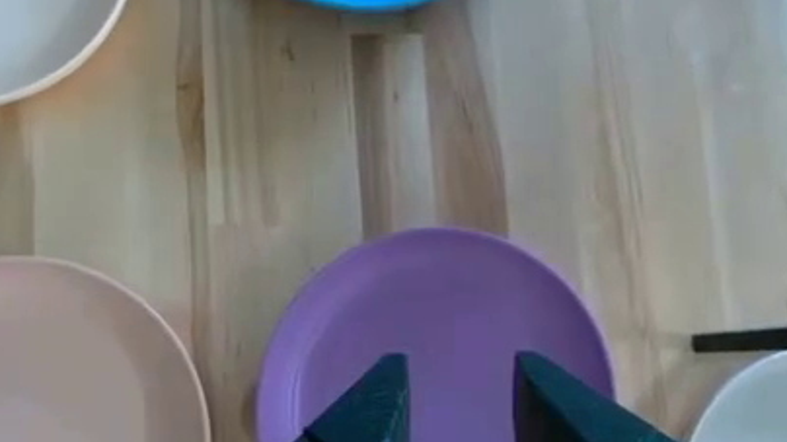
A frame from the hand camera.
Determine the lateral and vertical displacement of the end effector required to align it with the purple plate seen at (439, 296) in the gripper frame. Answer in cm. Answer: In the end effector's frame, pointing the fingers straight at the purple plate seen at (439, 296) calls for a shift of 0.9 centimetres to the right and 8.6 centimetres down.
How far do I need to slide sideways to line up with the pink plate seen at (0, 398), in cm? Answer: 22.5 centimetres to the left to line up with the pink plate seen at (0, 398).
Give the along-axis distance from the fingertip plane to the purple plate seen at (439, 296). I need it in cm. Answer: 24.2 centimetres more.
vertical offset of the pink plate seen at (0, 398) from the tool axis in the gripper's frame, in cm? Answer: The TCP, moving up or down in the gripper's own frame to center on the pink plate seen at (0, 398), needs to go 12.3 centimetres down.
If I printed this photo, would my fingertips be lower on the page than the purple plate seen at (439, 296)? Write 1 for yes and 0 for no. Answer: 1.
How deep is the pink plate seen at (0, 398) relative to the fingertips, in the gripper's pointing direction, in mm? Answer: Approx. 190 millimetres.
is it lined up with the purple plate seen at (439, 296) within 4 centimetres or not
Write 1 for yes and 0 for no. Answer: 0
